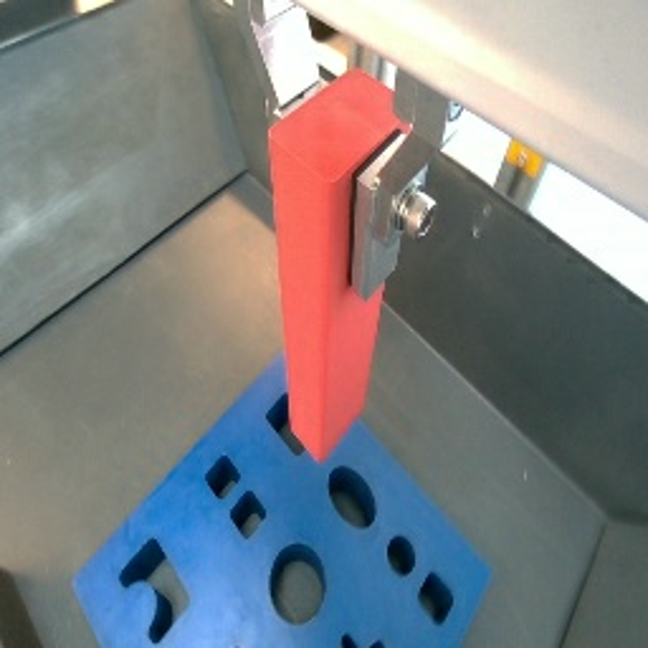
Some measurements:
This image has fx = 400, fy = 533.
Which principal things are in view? Red block, metal gripper, blue board with cut-outs, grey bin
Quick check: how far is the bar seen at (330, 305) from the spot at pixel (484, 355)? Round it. 13 in
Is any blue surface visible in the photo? Yes, one is visible.
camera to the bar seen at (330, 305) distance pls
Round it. 6 in
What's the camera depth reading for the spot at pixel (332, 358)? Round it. 6 in
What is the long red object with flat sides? It is a rectangular block held between the gripper's jaws.
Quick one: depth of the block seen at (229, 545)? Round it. 12 in
